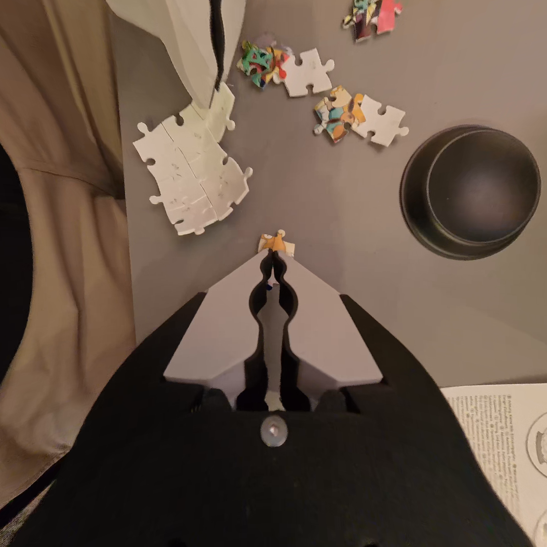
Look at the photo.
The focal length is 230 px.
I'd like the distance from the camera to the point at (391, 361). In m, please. 0.069m
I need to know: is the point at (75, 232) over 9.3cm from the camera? yep
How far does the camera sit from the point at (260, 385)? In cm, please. 16.2cm
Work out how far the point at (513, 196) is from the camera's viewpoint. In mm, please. 146mm
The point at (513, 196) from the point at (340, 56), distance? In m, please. 0.146m
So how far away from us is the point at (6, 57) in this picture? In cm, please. 17.0cm
